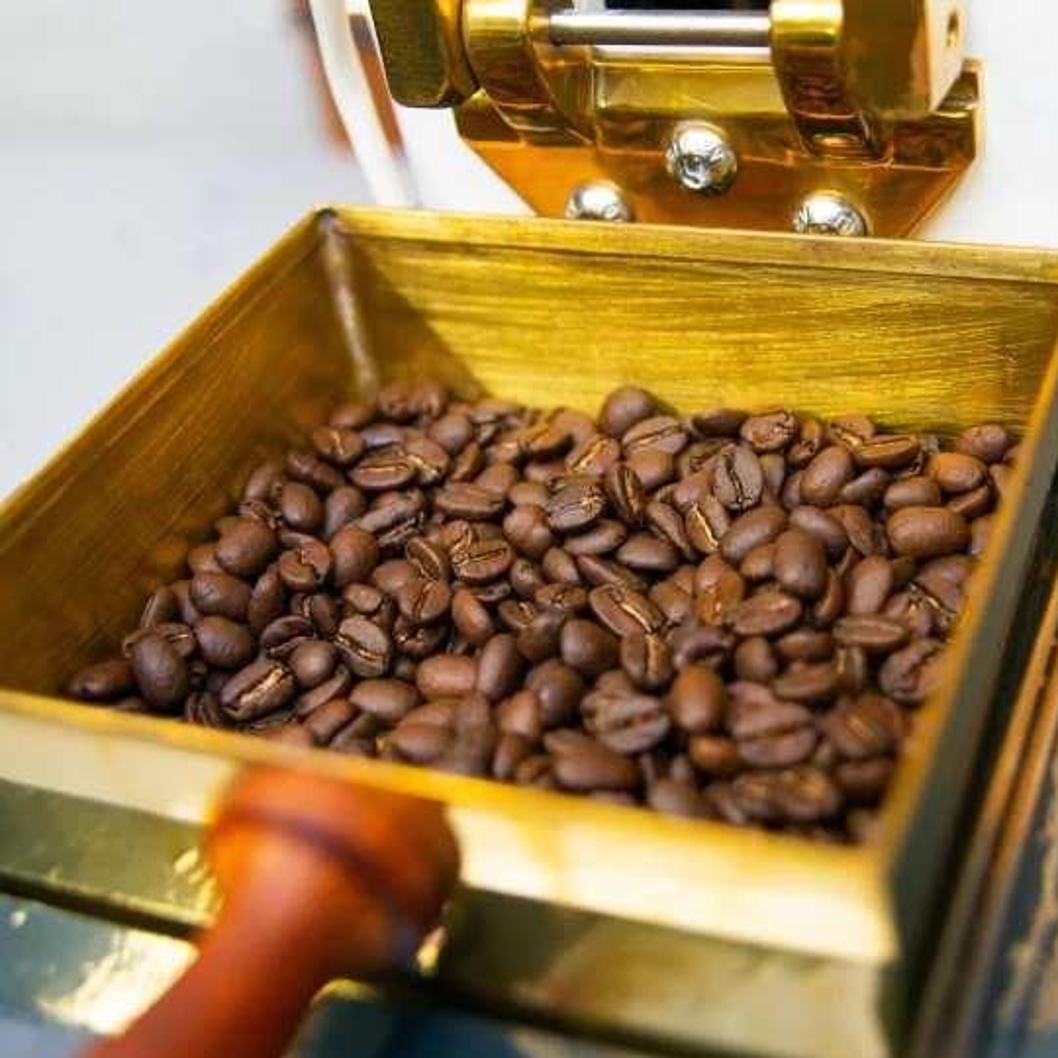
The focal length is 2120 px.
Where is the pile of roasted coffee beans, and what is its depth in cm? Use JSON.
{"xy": [584, 602], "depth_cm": 26.4}
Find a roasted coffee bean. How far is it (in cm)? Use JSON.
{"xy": [788, 794], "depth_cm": 22.3}
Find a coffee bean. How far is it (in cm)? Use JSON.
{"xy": [823, 678], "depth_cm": 23.7}
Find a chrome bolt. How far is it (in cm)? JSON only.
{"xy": [827, 216], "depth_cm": 29.3}
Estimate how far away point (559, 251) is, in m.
0.294
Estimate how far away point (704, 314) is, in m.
0.291
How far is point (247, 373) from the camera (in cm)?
29.7
